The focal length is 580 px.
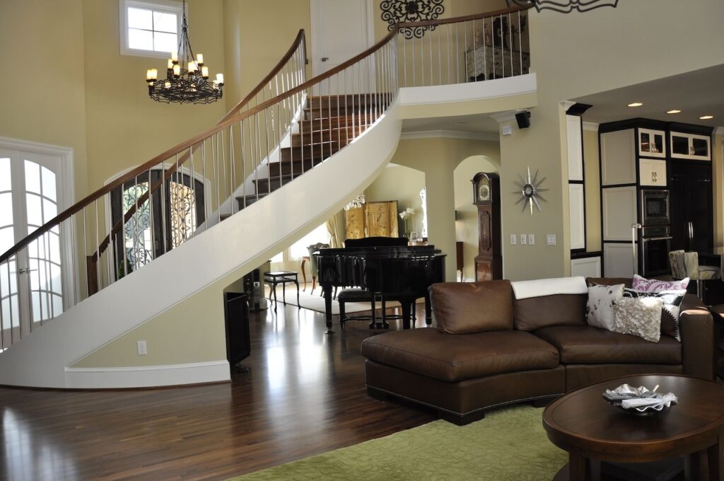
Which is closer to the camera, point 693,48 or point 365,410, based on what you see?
point 365,410

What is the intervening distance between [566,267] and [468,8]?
4.70m

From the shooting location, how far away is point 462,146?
9.20 meters

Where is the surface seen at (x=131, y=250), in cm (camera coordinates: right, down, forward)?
(-323, 14, 812)

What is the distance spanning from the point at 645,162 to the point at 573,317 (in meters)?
3.68

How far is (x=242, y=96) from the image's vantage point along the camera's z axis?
335 inches

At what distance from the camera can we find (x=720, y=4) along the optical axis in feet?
16.2

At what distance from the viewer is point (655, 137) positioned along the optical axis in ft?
24.8

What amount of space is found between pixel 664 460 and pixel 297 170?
4.30 meters

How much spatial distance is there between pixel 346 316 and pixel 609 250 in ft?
11.7

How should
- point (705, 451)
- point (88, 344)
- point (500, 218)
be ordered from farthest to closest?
point (500, 218)
point (88, 344)
point (705, 451)

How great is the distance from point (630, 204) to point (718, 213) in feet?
7.60

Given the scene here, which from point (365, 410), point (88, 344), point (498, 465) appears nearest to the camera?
point (498, 465)

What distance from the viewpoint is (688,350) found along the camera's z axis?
13.4 feet

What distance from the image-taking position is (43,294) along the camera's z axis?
6.77 meters

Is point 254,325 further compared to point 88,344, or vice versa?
point 254,325

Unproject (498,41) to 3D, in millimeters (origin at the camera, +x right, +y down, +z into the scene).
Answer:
(2033, -2973, 8641)

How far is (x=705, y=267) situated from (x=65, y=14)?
334 inches

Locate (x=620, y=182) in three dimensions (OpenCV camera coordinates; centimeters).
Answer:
(329, -73, 736)

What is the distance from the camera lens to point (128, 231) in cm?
816

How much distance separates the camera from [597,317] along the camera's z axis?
4.54 m

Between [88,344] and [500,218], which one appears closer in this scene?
[88,344]

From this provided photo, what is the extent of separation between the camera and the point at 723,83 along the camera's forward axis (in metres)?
5.64
